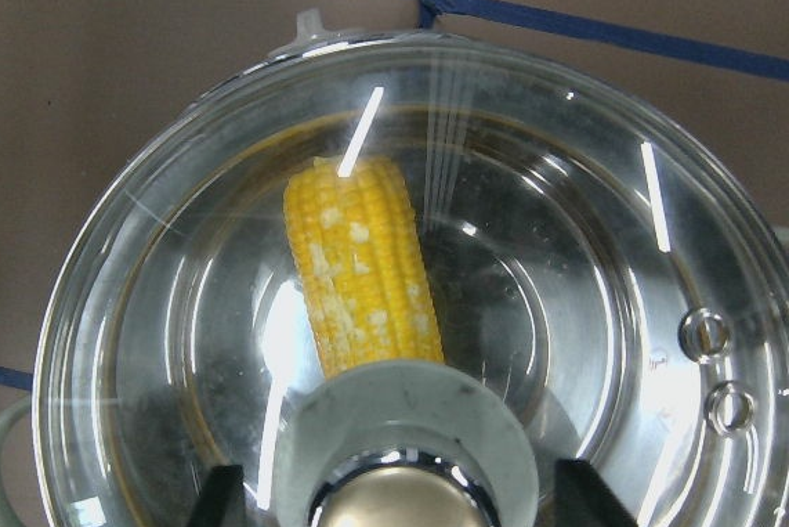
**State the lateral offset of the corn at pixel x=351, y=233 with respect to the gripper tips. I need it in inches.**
left 0.4in

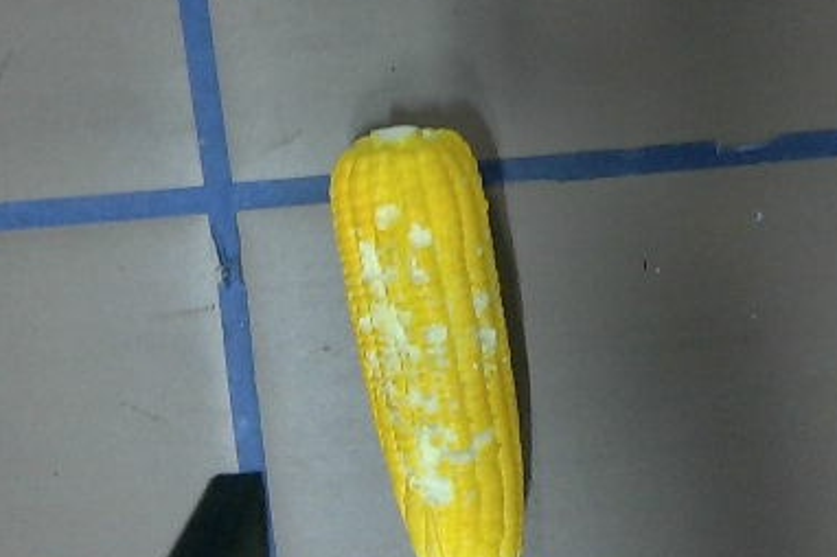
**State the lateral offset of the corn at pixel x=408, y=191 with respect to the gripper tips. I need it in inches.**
left 1.5in

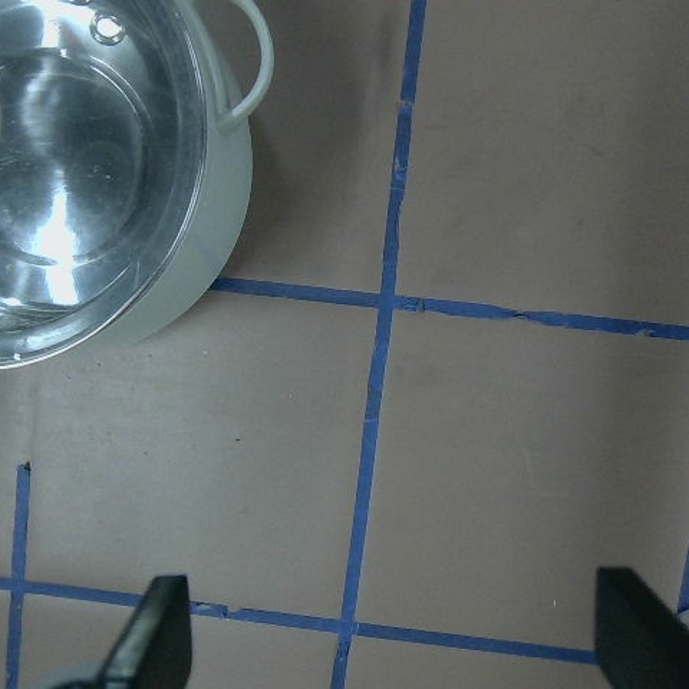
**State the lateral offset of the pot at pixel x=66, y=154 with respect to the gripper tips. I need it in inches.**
left 7.0in

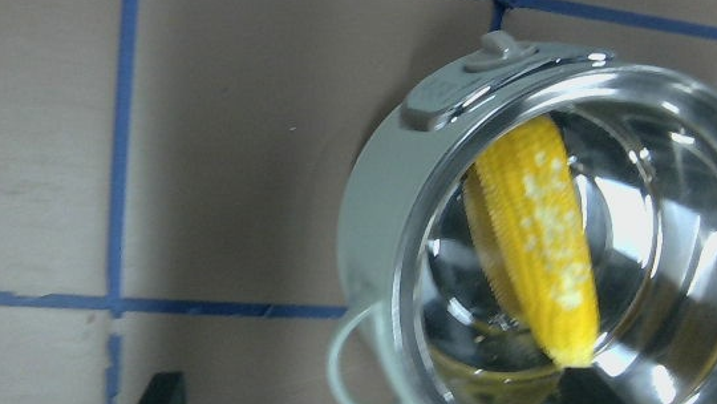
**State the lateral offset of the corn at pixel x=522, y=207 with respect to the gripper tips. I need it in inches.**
right 4.0in

